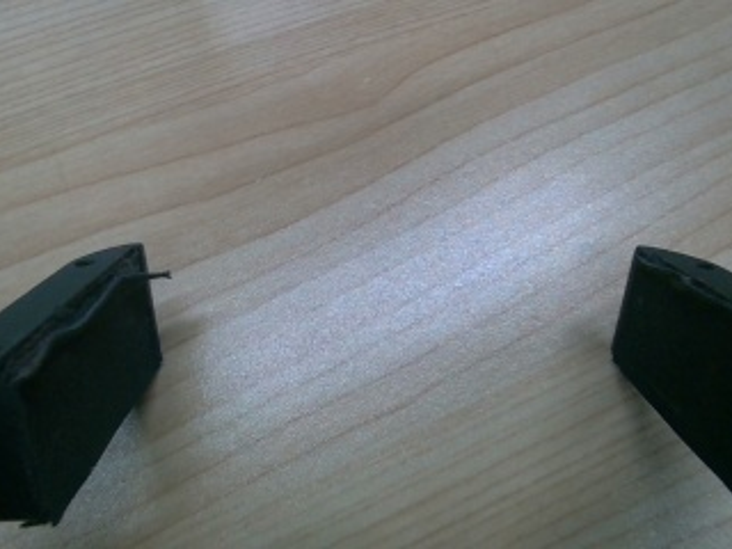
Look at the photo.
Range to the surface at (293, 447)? about 0.090 m
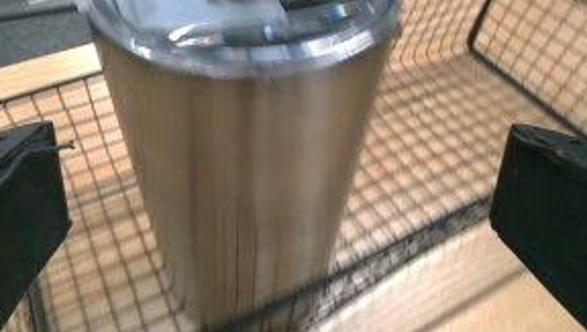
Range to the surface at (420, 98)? about 0.337 m
